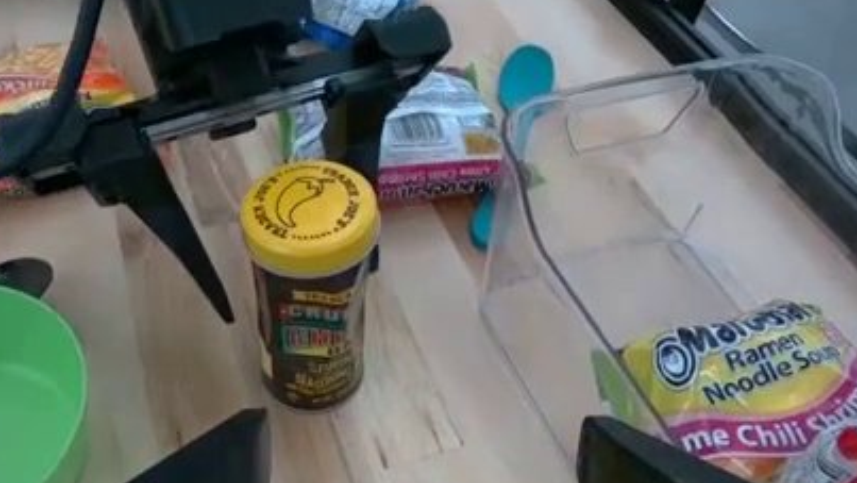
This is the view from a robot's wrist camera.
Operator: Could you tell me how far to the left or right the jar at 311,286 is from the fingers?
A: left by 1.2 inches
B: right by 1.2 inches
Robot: A
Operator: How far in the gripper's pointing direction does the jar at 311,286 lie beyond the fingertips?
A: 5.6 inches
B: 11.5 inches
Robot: A
